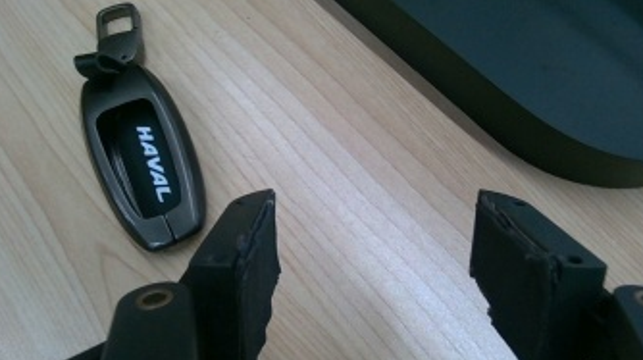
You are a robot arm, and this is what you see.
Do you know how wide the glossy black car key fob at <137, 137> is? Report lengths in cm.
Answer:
Approx. 3.9 cm
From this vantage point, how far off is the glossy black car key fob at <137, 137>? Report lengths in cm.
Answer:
Approx. 17.8 cm
